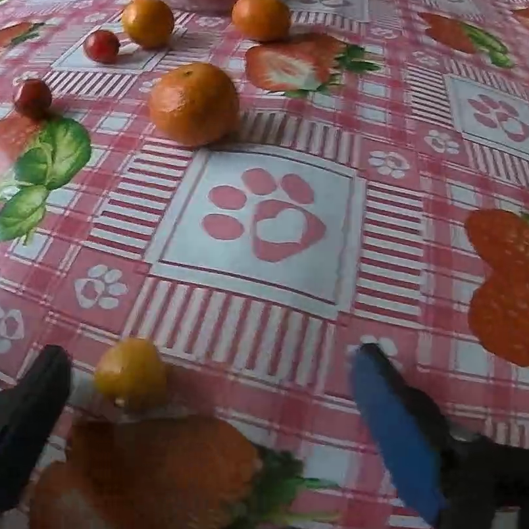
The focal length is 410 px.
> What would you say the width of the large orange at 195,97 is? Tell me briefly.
roughly 39 mm
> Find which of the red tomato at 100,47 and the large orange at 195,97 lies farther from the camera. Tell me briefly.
The red tomato, it's more distant.
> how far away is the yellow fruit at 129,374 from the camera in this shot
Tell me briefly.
Roughly 106 mm from the viewpoint.
